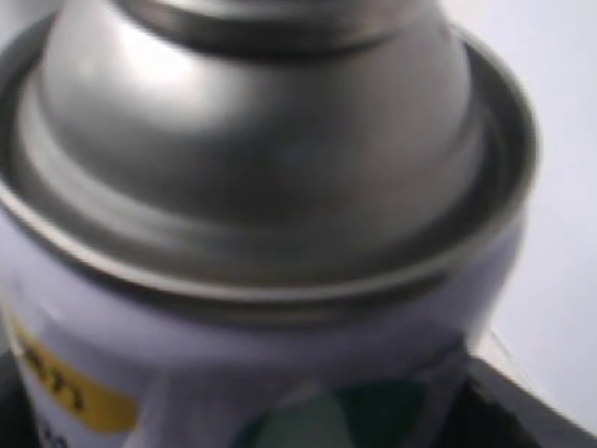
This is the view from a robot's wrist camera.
Input: What's the camera's distance to point 564,149?
Output: 23.5 centimetres
Input: Taking depth into account, what's the distance between point 578,98 and point 9,17?
Output: 60.5 centimetres
Input: If I drew a straight line from point 533,5 to point 564,18, how long would it be?
Output: 1.5 centimetres
Input: Quick check: how far is point 544,176 from point 276,445?
Output: 17.8 centimetres
Input: What distance separates point 533,5 from the camera?
Output: 25.3 centimetres
